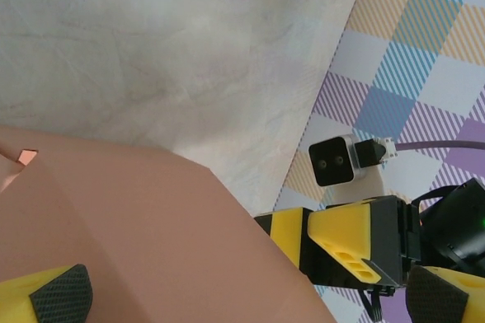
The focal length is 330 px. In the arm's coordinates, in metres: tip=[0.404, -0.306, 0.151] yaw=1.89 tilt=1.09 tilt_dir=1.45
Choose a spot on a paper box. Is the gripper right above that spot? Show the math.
Paper box: at (192, 281)
Going straight down, the gripper lands at: (67, 181)
Gap right in the picture ≈ 0.001 m
Gap up in the picture ≈ -0.031 m
Picture right, in the arm's axes = (cos(yaw), sin(yaw)) = (cos(1.89), sin(1.89)) = (-0.314, 0.949)
Picture up, in the arm's axes = (-sin(yaw), cos(yaw)) = (-0.949, -0.314)
Move = gap right × picture right + gap up × picture up = 0.001 × (-0.314, 0.949) + (-0.031) × (-0.949, -0.314) = (0.029, 0.011) m
Target = tip + move = (0.404, -0.306) + (0.029, 0.011) = (0.433, -0.295) m
Length of the move = √(0.029² + 0.011²) = 0.031 m
Lined up (within 0.02 m)? 0.031 ≥ 0.02, so no
